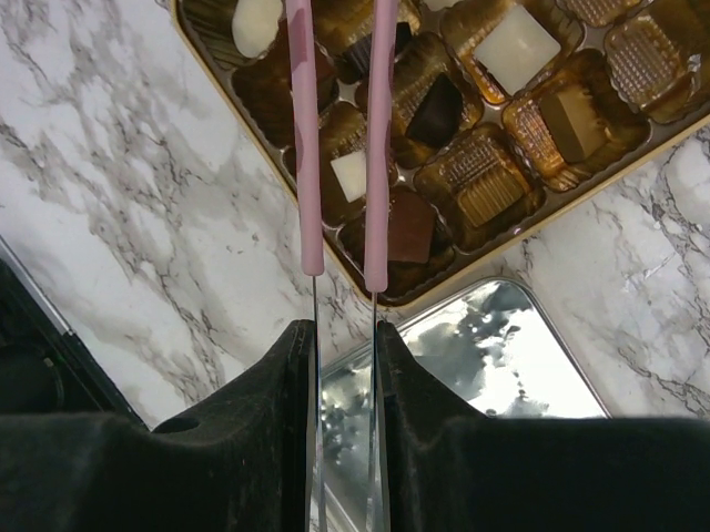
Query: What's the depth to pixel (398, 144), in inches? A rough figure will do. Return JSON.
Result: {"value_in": 9}
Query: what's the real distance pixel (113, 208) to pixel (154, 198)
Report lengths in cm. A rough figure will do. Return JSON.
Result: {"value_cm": 3}
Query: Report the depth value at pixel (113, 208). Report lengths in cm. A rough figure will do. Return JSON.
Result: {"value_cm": 32}
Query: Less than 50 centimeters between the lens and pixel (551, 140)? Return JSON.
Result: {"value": true}
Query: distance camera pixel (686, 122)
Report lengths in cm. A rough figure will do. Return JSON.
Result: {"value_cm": 17}
